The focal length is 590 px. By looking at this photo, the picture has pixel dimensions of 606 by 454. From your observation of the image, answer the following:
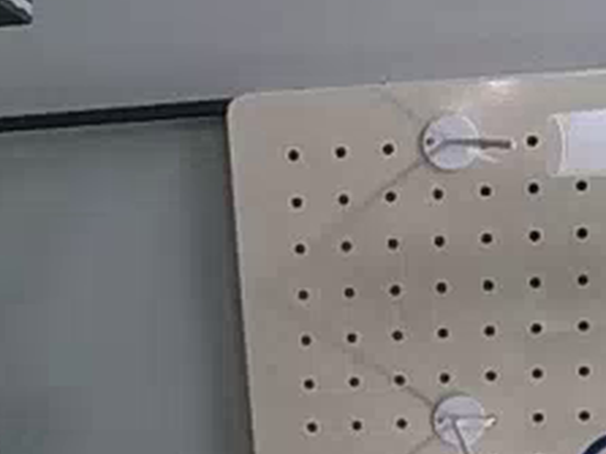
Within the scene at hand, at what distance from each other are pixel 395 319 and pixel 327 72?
6.45 inches

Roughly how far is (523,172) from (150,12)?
0.256m

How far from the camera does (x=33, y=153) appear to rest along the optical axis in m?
0.403

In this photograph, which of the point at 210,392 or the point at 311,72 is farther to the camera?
the point at 210,392

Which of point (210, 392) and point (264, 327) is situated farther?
point (210, 392)

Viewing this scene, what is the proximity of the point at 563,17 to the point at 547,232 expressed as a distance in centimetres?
13.6

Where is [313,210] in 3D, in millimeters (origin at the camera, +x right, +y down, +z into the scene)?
(7, -10, 364)

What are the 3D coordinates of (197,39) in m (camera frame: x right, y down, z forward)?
(-0.068, -0.121, 0.386)

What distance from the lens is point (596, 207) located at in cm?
35.1

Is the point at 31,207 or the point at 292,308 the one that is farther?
the point at 31,207

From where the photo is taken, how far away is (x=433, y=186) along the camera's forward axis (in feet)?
1.173

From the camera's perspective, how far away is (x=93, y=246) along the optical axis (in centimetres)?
40.6

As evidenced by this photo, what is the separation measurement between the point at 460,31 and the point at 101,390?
0.343m

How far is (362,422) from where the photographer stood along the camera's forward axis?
37.4 cm

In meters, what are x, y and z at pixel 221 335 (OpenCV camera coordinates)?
(-0.056, 0.075, 0.406)

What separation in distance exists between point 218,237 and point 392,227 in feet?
0.387

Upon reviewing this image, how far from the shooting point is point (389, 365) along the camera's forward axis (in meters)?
0.370

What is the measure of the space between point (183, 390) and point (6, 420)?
0.436 feet

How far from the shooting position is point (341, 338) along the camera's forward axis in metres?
0.371

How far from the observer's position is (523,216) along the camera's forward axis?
0.355 m

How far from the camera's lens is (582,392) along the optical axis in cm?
36.2
